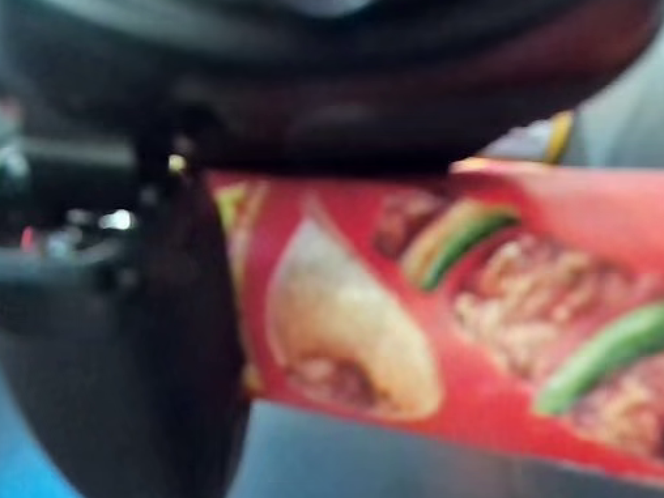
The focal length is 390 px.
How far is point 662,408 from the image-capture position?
0.205 feet

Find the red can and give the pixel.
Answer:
(524,318)

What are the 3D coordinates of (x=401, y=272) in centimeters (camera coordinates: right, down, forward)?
(1.3, 0.5, 7.4)

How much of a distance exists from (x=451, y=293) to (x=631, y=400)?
0.035 metres

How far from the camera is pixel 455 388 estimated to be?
0.234 feet

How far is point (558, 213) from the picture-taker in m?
0.067

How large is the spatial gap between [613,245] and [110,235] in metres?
0.082

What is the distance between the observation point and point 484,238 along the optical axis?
70 millimetres

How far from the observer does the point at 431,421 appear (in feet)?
0.242

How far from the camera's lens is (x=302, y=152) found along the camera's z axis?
0.230 feet

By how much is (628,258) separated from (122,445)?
0.097 metres

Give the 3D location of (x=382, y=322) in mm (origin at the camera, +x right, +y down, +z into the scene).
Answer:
(10, 14, 76)

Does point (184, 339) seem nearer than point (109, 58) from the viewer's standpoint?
No

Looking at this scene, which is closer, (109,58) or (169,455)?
(109,58)

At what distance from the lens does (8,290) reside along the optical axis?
0.208 ft

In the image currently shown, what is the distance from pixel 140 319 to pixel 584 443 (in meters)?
0.079

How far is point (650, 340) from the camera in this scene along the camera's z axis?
6.2 centimetres

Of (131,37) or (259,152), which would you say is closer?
(131,37)
